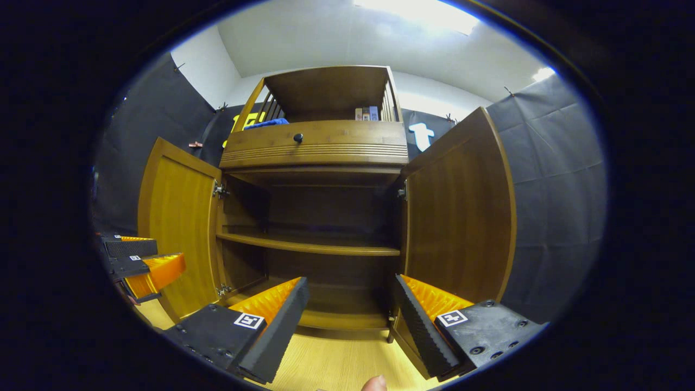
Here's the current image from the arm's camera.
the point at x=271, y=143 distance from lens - 443 millimetres.
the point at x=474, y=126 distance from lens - 154 millimetres.
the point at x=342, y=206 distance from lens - 754 millimetres.
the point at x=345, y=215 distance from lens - 745 millimetres.
